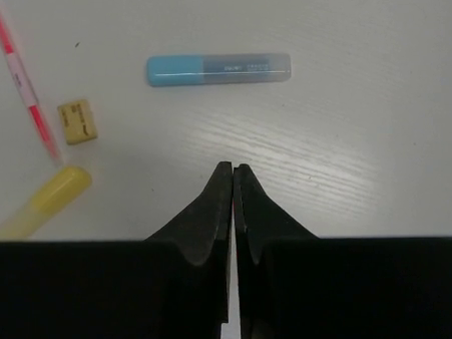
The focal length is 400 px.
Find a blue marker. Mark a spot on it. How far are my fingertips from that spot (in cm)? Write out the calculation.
Where the fingertips would meet: at (232, 171), depth ≈ 14.9 cm
Blue marker: at (229, 68), depth ≈ 32.2 cm
Ahead = object depth - fingertip depth = 32.2 - 14.9 = 17.3 cm
Right of the fingertips ≈ -0.6 cm
Down from the fingertips ≈ -5.9 cm
Total distance = √(ahead² + right² + down²) = √(17.3² + (-0.6)² + (-5.9)²) = 18.3 cm
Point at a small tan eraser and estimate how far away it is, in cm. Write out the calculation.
Pixel: (75, 113)
Edge pixels: (72, 101), (82, 141)
Apparent span = √((82 - 72)² + (141 - 101)²) = 41 px
Physical span ≈ 3.3 cm
Distance = focal length × physical span / apparent span = 400 × 3.3 / 41 = 32.2 cm
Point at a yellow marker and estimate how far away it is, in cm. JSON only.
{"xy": [70, 182], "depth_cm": 30.6}
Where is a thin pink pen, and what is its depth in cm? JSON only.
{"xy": [19, 76], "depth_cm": 32.5}
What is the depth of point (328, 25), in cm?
34.1
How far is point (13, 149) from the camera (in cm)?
31.7
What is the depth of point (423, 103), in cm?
33.7
